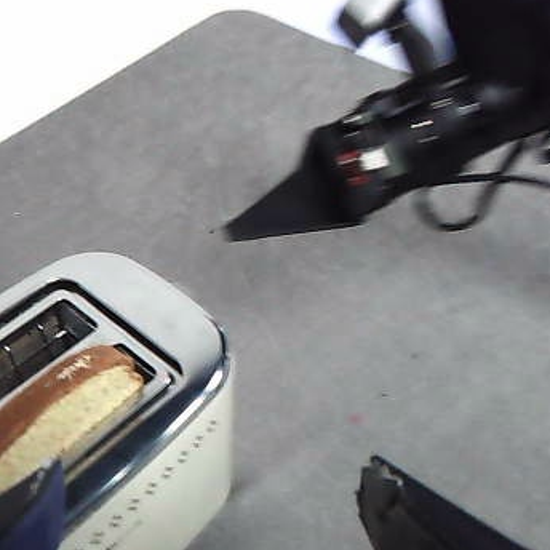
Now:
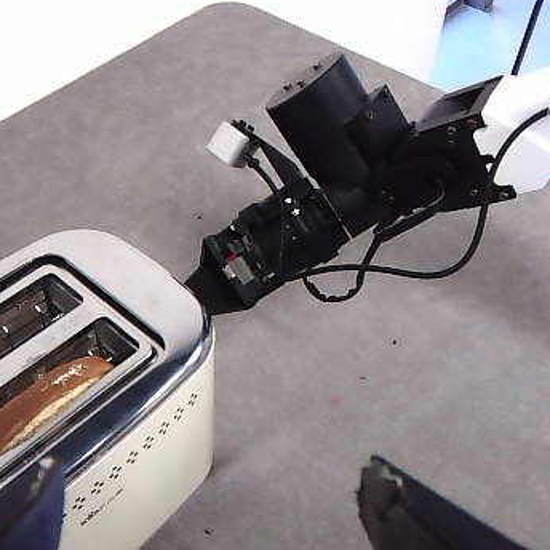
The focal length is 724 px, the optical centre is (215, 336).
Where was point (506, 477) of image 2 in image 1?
[534, 495]
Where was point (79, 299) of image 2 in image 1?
[92, 325]
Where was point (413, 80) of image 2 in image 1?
hidden
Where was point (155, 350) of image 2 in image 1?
[173, 377]
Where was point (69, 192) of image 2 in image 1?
[79, 209]
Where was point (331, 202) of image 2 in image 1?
moved
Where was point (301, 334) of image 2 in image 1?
[318, 350]
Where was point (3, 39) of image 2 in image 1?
[10, 55]
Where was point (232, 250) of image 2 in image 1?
moved
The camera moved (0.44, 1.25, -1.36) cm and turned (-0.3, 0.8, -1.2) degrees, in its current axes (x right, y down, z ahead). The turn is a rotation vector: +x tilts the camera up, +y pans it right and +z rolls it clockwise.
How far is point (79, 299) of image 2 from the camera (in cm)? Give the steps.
Match in image 1: (92, 325)
Lens distortion: small
Without the rotation = (92, 325) rotated by (0.3, -0.8, 1.2) degrees = (82, 318)
Shift in y = 318 - 299 = 19 px
Pixels from centre = 318 - 336 = -18 px
Depth = (focal length × move down - pixels from centre × move ahead) / shift = (724 × 1.25 - (-18) × (-1.36)) / 19 = (905 - 24.48) / 19 = 880.52 / 19 = 46.3 cm
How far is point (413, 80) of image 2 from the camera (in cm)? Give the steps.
Match in image 1: hidden, so can't triangulate
Depth by eye ≈ 93.3 cm
